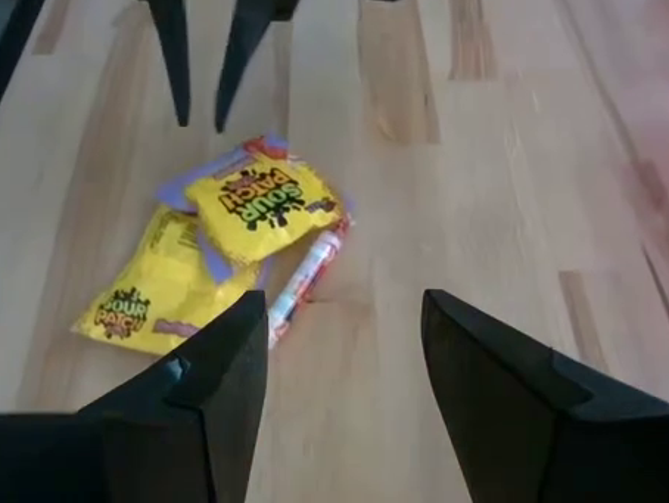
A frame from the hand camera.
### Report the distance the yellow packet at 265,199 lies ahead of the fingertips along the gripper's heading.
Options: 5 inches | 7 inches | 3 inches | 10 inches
5 inches

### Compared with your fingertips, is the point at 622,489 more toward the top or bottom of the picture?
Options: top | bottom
bottom

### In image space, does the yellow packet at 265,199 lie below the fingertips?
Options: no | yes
no

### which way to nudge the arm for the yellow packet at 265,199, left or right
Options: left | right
left

